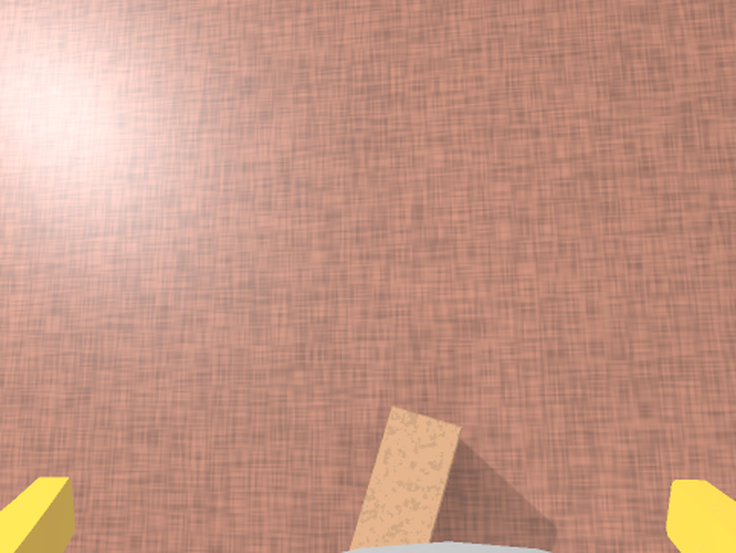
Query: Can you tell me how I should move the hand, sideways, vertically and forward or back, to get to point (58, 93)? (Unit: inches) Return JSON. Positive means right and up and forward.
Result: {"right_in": -6.9, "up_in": 3.1, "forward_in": 15.8}
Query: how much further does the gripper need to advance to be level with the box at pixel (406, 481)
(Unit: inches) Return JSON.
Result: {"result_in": 8.1}
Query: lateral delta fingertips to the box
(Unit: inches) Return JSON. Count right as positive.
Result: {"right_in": 1.2}
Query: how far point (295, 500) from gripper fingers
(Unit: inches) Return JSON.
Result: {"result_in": 11.8}
